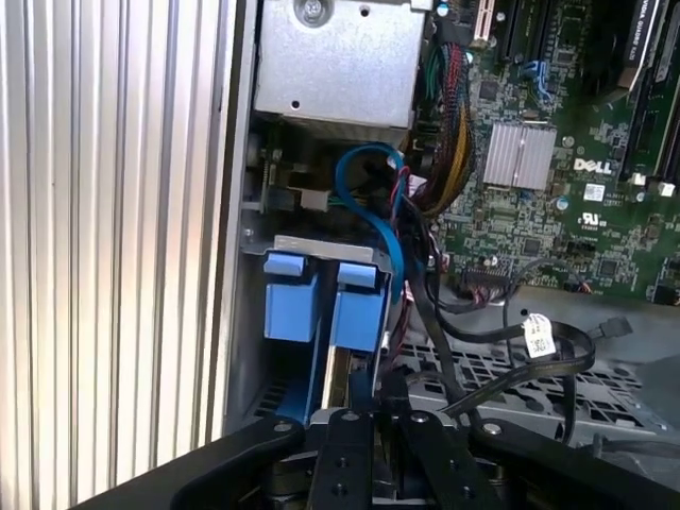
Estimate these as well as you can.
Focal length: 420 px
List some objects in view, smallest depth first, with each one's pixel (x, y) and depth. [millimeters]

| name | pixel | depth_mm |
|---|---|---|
| silver metal power supply | [345, 69] | 162 |
| black cable | [656, 448] | 213 |
| multicolored wire bundle | [446, 73] | 223 |
| black cable | [413, 218] | 237 |
| black cable | [564, 434] | 247 |
| green motherboard | [601, 211] | 300 |
| black cable | [461, 306] | 314 |
| black cable | [455, 333] | 323 |
| corrugated metal panel | [112, 148] | 347 |

